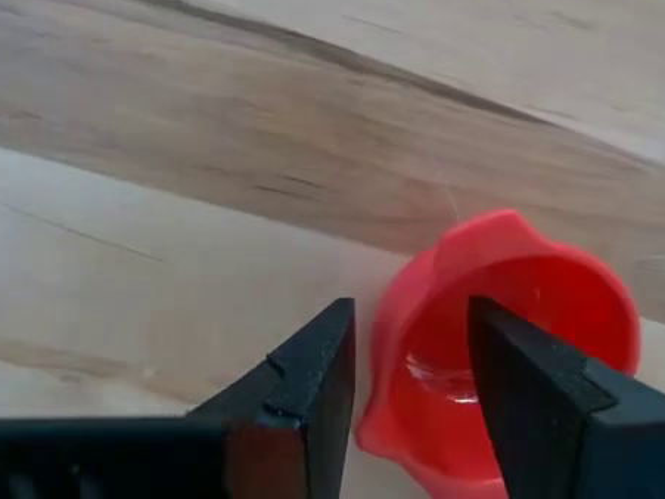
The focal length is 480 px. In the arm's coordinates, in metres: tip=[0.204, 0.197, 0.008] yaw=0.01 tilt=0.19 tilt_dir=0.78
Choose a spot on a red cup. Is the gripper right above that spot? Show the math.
Red cup: at (416, 363)
Going straight down, the gripper lands at: (402, 291)
Gap right in the image ≈ 0.004 m
Gap up in the image ≈ -0.019 m
Image right, in the arm's axes = (cos(yaw), sin(yaw)) = (cos(0.01), sin(0.01)) = (1.000, 0.010)
Image up, in the arm's axes = (-sin(yaw), cos(yaw)) = (-0.010, 1.000)
Move = gap right × image right + gap up × image up = 0.004 × (1.000, 0.010) + (-0.019) × (-0.010, 1.000) = (0.004, -0.019) m
Target = tip + move = (0.204, 0.197) + (0.004, -0.019) = (0.208, 0.178) m
Distance to move = √(0.004² + (-0.019)²) = 0.019 m
Lined up (within 0.02 m)? 0.019 < 0.02, so yes
